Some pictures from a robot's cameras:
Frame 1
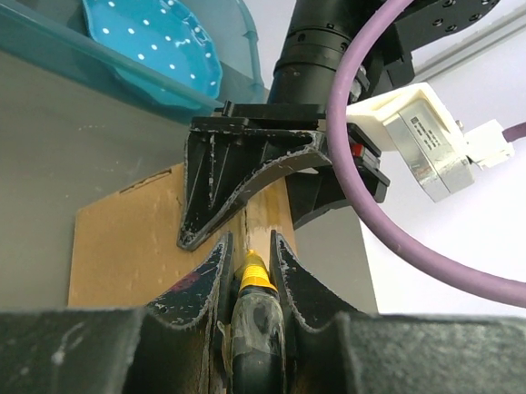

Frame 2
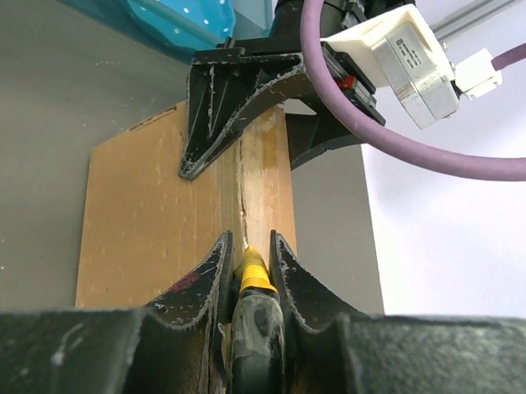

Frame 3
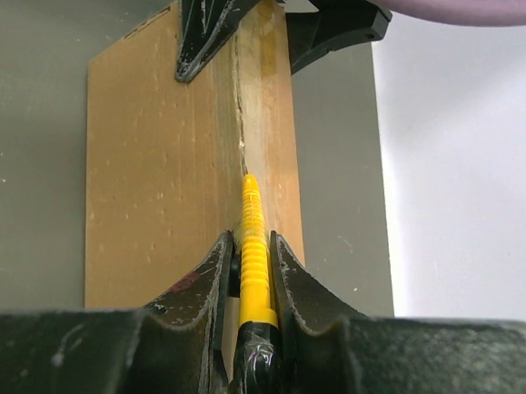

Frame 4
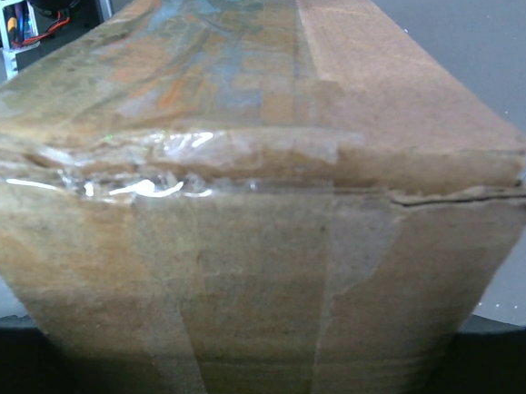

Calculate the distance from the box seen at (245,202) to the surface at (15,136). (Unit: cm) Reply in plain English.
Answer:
Between the box seen at (245,202) and the surface at (15,136), the distance is 3.1 cm.
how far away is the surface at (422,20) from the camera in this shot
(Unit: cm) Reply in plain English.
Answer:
In this image, the depth of the surface at (422,20) is roughly 34.7 cm.
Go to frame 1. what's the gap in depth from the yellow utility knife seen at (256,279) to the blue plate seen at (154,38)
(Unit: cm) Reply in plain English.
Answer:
Behind the yellow utility knife seen at (256,279), at a greater camera distance, sits the blue plate seen at (154,38), by 37.1 cm.
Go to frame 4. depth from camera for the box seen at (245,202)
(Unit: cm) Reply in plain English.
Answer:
The box seen at (245,202) lies at roughly 4.8 cm from the camera.
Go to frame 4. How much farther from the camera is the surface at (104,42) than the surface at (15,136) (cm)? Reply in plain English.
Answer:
Behind the surface at (15,136), at a greater camera distance, sits the surface at (104,42), by 2.4 cm.
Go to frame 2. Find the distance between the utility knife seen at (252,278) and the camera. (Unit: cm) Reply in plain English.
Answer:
The utility knife seen at (252,278) lies at roughly 10.9 cm from the camera.
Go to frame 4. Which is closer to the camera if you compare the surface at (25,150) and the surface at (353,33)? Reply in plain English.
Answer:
In the depth comparison of the surface at (25,150) and the surface at (353,33), the closer one is the surface at (25,150).
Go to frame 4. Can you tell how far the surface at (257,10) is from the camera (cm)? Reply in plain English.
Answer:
The surface at (257,10) is at a depth of 8.5 cm.
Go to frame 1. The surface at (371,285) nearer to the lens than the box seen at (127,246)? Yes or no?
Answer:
No
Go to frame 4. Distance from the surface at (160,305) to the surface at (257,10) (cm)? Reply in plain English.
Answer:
Between the surface at (257,10) and the surface at (160,305), the distance is 7.0 cm.
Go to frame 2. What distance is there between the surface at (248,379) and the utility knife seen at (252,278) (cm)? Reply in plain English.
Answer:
The actual distance between the surface at (248,379) and the utility knife seen at (252,278) is close to 3.4 cm.
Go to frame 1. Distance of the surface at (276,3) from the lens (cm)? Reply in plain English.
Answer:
The depth at the surface at (276,3) is 56.1 cm.
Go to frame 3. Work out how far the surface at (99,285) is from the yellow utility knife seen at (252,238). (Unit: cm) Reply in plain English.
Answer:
As the crow flies, the surface at (99,285) to the yellow utility knife seen at (252,238) is 21.3 cm.
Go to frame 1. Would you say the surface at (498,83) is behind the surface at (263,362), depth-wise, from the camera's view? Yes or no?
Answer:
Yes
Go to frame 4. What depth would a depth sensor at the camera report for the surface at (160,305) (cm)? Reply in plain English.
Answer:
The camera sees the surface at (160,305) at a depth of 5.6 cm.
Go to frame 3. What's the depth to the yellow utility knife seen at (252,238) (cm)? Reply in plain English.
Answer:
The camera sees the yellow utility knife seen at (252,238) at a depth of 13.3 cm.
